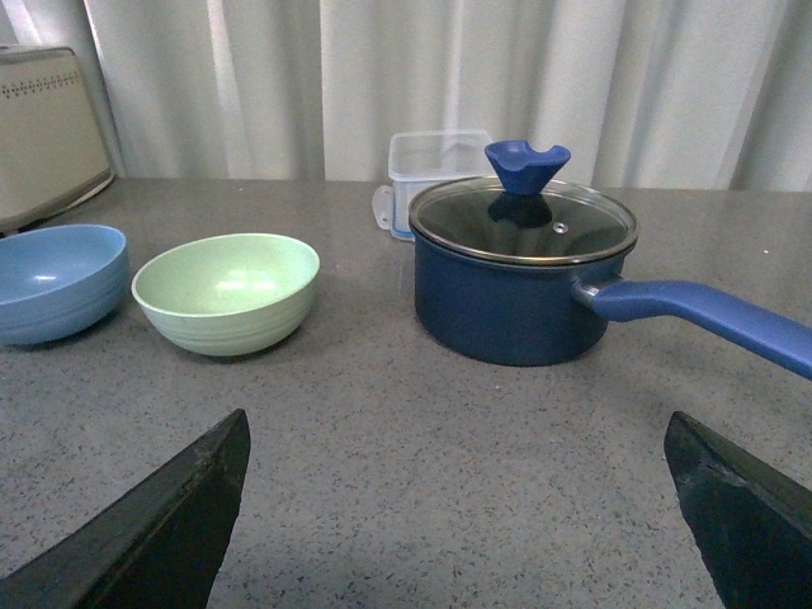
Query: Does the blue bowl near (74, 294) lie on the left-hand or right-hand side of the gripper?
Result: left
Query: How far away from the fingertips is the long blue handle near (774, 336)? Give it in centimeters. Digits only.
Result: 21.4
Query: Would a 63 centimeters advance of the TCP along its approach vector fall short of the green bowl near (226, 294)?
Result: No
Query: Could you work out how far sideways the hand needs to shift to line up with the green bowl near (226, 294)? Give it in centimeters. Digits only. Use signs: + is right.
Result: -16.3
Query: The blue bowl near (74, 294): still ahead of the fingertips after they advance 40 centimeters in the direction they face?
Result: No
